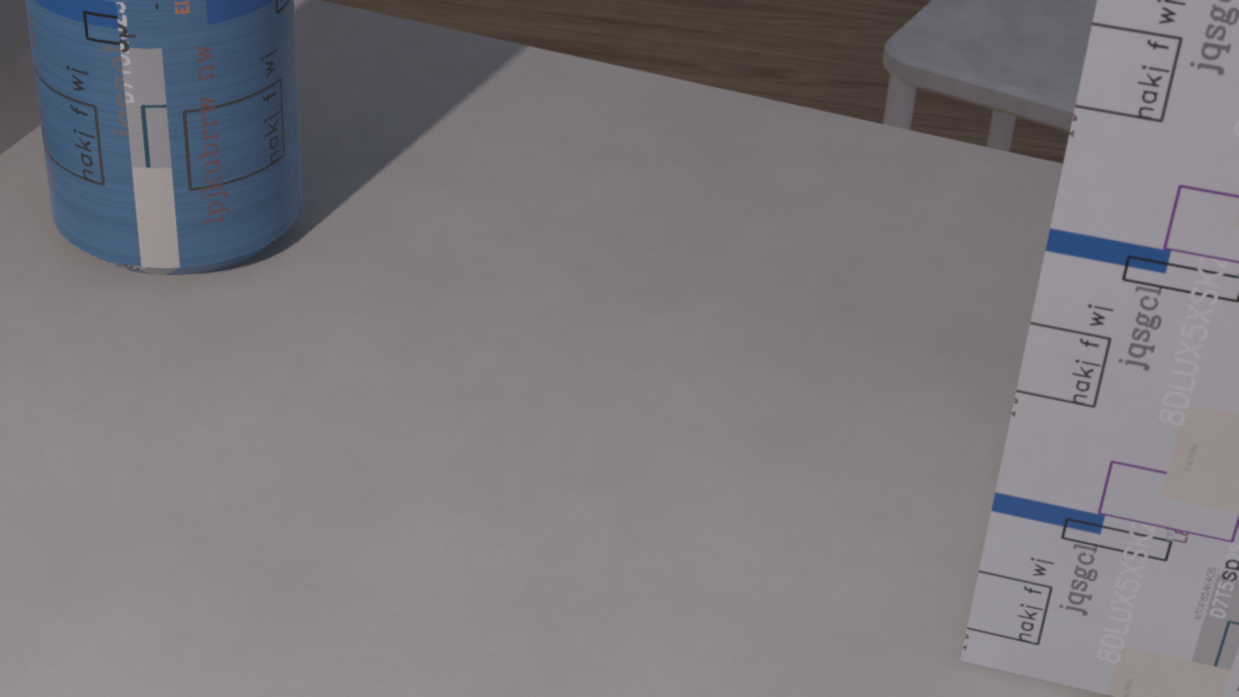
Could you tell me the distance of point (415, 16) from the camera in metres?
3.043

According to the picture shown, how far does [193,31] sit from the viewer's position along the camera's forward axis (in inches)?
18.58

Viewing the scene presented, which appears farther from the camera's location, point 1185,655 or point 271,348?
point 271,348

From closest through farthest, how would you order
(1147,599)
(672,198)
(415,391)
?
(1147,599) < (415,391) < (672,198)

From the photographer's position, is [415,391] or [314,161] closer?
[415,391]

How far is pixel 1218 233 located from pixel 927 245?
0.205 m

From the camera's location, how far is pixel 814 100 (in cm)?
288.9

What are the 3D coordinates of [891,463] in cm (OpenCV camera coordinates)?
(6.4, 2.7, 46.6)

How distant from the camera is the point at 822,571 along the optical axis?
433 mm

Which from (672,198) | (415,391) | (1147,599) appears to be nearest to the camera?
(1147,599)

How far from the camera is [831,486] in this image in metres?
0.458

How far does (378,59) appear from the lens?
2.038 feet

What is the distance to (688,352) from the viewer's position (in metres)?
0.499

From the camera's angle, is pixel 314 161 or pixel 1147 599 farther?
pixel 314 161

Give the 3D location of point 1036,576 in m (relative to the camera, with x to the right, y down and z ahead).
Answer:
(0.082, 0.045, 0.394)

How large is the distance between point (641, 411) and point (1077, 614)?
12.4cm

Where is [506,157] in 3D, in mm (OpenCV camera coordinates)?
(-32, -55, 575)

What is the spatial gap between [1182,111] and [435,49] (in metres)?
0.337

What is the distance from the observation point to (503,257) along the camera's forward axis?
531 millimetres

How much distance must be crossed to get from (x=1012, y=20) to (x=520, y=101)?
1544 millimetres

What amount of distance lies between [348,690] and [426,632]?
2.2 centimetres

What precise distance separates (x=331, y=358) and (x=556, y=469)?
0.069m

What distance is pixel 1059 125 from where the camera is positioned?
1.926 metres
